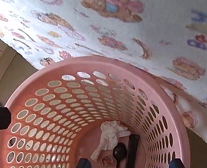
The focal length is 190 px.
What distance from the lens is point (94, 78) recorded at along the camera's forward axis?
0.254 meters

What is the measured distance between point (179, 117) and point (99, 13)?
0.442 feet

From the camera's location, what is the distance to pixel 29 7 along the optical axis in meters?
0.127

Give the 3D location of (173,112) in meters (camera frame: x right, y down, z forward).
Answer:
(0.072, 0.028, 0.180)

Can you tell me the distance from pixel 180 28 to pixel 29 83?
0.670 feet

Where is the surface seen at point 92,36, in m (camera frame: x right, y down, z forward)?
(-0.010, -0.037, 0.144)

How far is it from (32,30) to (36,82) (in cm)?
7.1

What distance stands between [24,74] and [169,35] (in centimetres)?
49.7

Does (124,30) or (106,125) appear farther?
(106,125)

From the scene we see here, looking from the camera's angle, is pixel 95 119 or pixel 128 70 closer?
pixel 128 70

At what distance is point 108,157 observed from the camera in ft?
1.239

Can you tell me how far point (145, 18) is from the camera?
0.267ft

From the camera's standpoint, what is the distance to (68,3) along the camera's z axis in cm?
9.7

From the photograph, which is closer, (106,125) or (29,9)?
(29,9)

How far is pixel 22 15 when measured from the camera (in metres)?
0.153

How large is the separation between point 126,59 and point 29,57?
0.231m

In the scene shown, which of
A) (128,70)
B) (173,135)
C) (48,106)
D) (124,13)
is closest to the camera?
(124,13)

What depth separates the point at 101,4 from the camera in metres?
0.085

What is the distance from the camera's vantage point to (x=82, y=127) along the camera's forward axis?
0.397m

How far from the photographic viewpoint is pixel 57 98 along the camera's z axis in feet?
0.924

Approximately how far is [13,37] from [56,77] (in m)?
0.115

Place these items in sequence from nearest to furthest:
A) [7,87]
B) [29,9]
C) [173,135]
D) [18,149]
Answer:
[29,9]
[173,135]
[18,149]
[7,87]

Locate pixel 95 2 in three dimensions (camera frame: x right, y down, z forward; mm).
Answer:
(-5, -40, 85)
